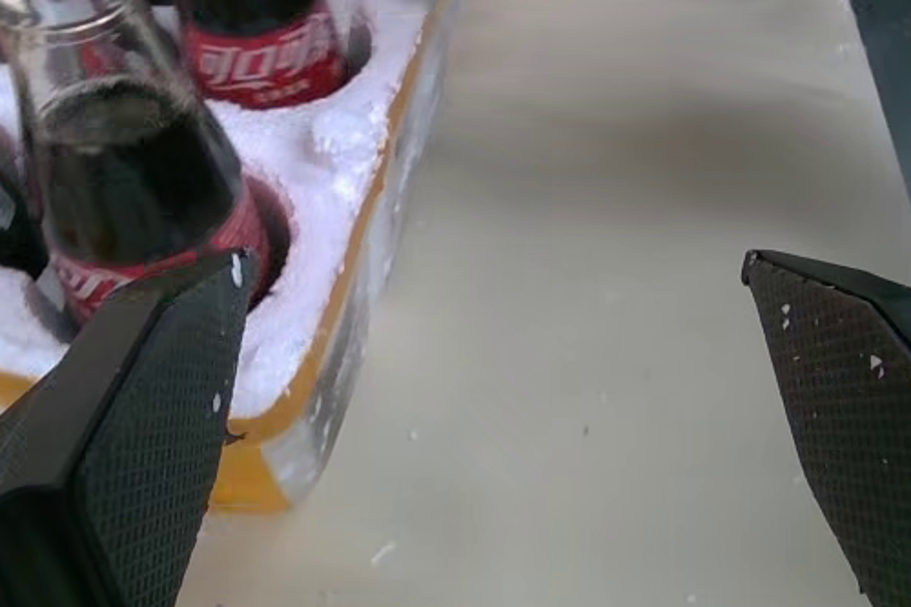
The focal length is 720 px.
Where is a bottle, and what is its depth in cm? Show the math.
Location: (137, 183)
Opposite edges: (23, 126), (187, 75)
Size in the image = √((187 - 23)² + (126 - 75)²) = 172 px
Actual size ≈ 3.3 cm
Depth = focal length · actual size / size in the image = 720 · 3.3 / 172 = 13.8 cm
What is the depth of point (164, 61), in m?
0.15
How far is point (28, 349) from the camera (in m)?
0.15
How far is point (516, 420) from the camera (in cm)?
25.4
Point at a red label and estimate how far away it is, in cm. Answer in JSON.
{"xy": [292, 64], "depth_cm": 22.3}
